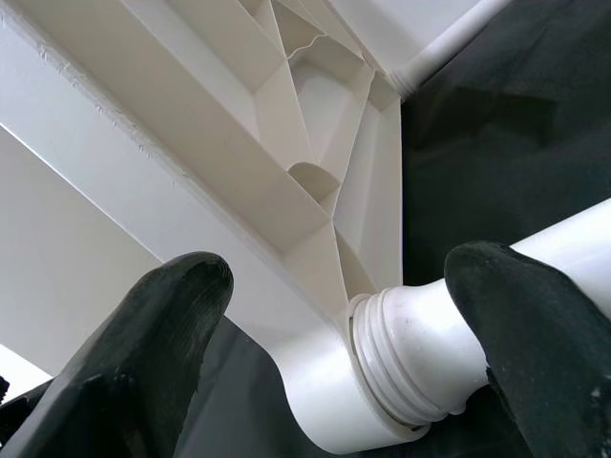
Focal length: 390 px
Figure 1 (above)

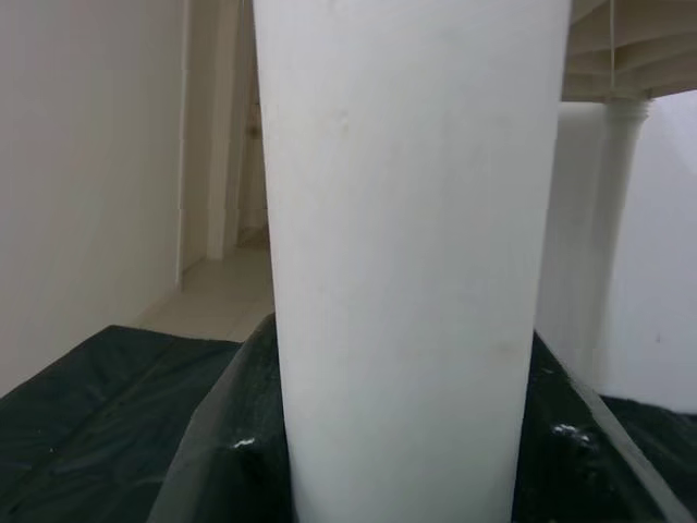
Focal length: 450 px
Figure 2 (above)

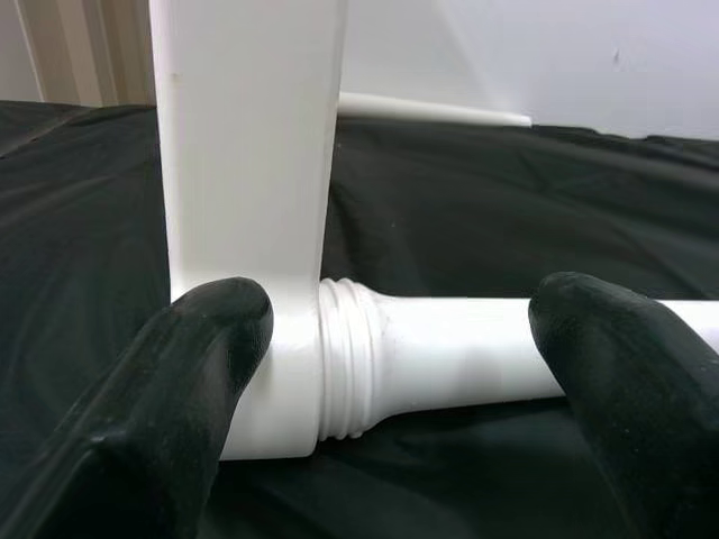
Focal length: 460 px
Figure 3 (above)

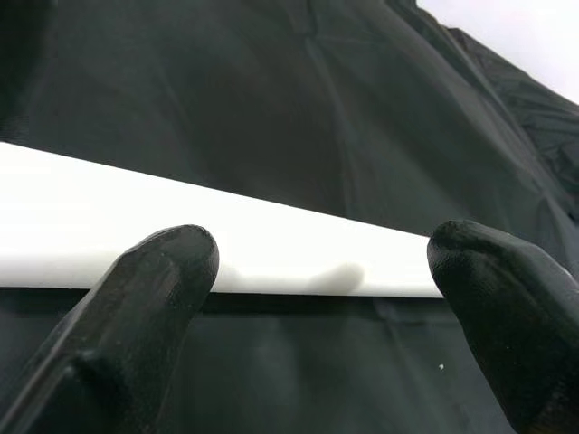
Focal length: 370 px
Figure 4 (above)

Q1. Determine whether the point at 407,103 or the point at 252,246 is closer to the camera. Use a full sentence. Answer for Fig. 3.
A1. The nearer to the camera, of the point at 407,103 and the point at 252,246, is the point at 252,246.

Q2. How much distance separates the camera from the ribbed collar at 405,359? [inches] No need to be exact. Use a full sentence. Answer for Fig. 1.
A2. The ribbed collar at 405,359 lies at roughly 5in from the camera.

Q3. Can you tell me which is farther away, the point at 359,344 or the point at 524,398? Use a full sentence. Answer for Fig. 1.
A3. Comparing the point at 524,398 and the point at 359,344, the more distant object is the point at 359,344.

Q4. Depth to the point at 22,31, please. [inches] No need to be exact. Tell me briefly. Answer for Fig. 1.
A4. The depth of the point at 22,31 is 5in.

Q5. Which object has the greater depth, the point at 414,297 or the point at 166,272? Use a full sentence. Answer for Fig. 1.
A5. Ranking the point at 414,297 and the point at 166,272 by depth, the farther comes out as the point at 414,297.

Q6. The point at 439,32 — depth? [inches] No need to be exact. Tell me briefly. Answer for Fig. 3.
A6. From the lens, the point at 439,32 is about 24in away.

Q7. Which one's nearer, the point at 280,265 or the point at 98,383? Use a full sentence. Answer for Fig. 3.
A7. Comparing how far the point at 280,265 and the point at 98,383 are from the camera, the nearer is the point at 98,383.

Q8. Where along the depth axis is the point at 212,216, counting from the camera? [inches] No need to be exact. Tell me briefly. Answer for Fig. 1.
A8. From the lens, the point at 212,216 is about 6in away.

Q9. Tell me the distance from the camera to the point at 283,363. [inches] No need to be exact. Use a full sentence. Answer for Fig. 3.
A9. Looking through the camera, the point at 283,363 is about 5in away.

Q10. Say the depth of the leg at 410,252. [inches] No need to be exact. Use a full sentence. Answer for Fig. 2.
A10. As far as I can tell, the leg at 410,252 is 2in from the camera.

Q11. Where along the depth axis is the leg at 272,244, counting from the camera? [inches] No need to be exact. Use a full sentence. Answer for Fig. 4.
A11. The distance from the camera to the leg at 272,244 is 5in.

